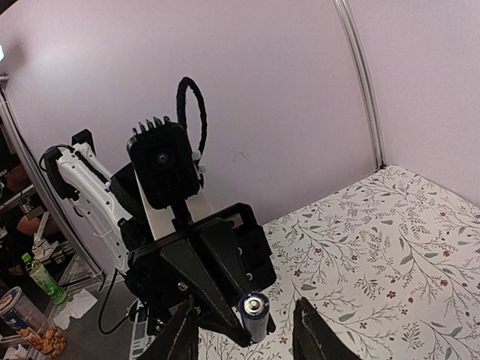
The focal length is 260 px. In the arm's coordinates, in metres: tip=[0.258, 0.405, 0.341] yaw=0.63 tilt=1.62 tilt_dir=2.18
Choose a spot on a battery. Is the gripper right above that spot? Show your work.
Battery: at (253, 305)
Spot straight below the gripper: (254, 326)
Error right in the image ≈ 0.008 m
Error up in the image ≈ -0.011 m (measured in the arm's xy plane; from this camera angle, the point appears above the landing spot)
Image right, in the arm's axes = (cos(yaw), sin(yaw)) = (cos(0.63), sin(0.63)) = (0.808, 0.589)
Image up, in the arm's axes = (-sin(yaw), cos(yaw)) = (-0.589, 0.808)
Move = error right × image right + error up × image up = 0.008 × (0.808, 0.589) + (-0.011) × (-0.589, 0.808) = (0.013, -0.004) m
Target = tip + move = (0.258, 0.405) + (0.013, -0.004) = (0.271, 0.401) m
Length of the move = √(0.013² + (-0.004)²) = 0.014 m
Lined up (within 0.02 m)? 0.014 < 0.02, so yes
